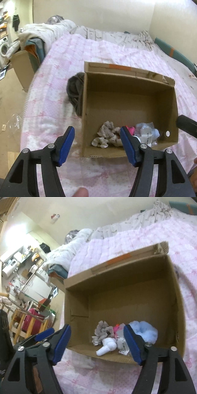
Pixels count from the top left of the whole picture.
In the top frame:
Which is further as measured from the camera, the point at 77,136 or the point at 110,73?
the point at 77,136

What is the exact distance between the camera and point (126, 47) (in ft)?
2.71

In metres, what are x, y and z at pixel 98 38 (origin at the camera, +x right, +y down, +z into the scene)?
(0.004, -0.603, 0.804)

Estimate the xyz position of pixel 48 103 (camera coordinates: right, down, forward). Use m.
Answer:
(-0.174, 0.015, 0.289)

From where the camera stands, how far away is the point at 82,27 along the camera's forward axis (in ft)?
2.76

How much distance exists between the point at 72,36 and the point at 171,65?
103.7cm

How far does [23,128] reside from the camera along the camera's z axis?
0.24m

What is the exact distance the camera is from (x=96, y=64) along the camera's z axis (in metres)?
0.36

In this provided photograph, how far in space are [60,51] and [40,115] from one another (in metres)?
0.39

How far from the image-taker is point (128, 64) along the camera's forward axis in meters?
0.54

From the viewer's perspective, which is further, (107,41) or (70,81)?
(107,41)

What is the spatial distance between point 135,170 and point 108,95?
24.8 cm

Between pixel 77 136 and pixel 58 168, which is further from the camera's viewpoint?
pixel 77 136

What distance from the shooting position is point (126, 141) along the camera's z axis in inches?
3.45

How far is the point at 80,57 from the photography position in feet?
1.79

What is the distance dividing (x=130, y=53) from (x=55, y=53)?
56.1cm

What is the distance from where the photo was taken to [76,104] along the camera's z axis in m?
0.30
